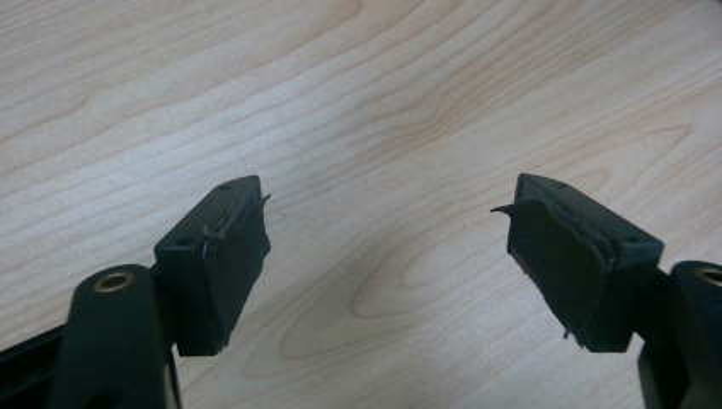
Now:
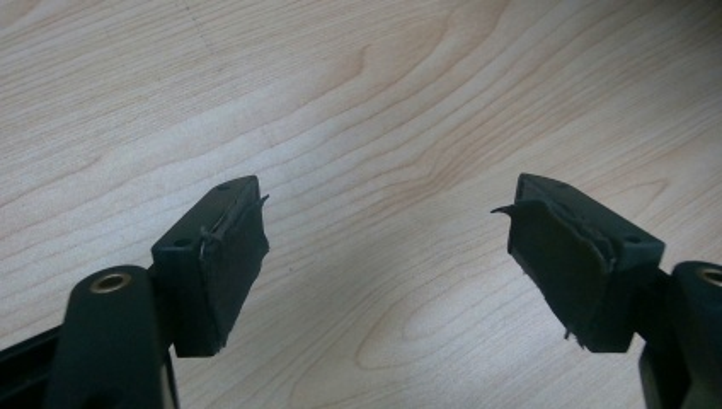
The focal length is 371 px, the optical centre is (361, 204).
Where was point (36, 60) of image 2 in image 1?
[17, 0]
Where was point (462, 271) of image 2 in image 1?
[465, 219]
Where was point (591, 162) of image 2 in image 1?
[607, 107]
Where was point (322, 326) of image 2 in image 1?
[316, 273]
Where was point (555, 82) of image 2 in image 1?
[570, 22]
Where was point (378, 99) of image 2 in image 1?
[378, 40]
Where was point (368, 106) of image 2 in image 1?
[367, 48]
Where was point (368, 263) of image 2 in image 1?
[365, 209]
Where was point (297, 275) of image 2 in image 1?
[290, 220]
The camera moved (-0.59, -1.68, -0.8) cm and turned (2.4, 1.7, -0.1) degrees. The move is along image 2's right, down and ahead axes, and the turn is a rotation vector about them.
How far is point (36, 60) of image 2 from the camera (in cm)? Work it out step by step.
In image 1: (17, 0)
Lens distortion: small
Corrected for the turn = (17, 0) rotated by (-2.4, -1.7, 0.1) degrees = (4, 14)
Disparity in y = 14 − 60 = -46 px
Pixels from centre = 14 − 204 = -190 px
Depth = (focal length × move down − pixels from centre × move ahead) / disparity = (371 × (-1.68) − (-190) × (-0.8)) / (-46) = (-623.28 − 152) / (-46) = -775.28 / (-46) = 16.9 cm
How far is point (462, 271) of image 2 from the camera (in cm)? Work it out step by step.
In image 1: (465, 219)
Lens distortion: small
Corrected for the turn = (465, 219) rotated by (-2.4, -1.7, 0.1) degrees = (453, 235)
Disparity in y = 235 − 271 = -36 px
Pixels from centre = 235 − 204 = 31 px
Depth = (focal length × move down − pixels from centre × move ahead) / disparity = (371 × (-1.68) − 31 × (-0.8)) / (-36) = (-623.28 − (-24.8)) / (-36) = -598.48 / (-36) = 16.6 cm
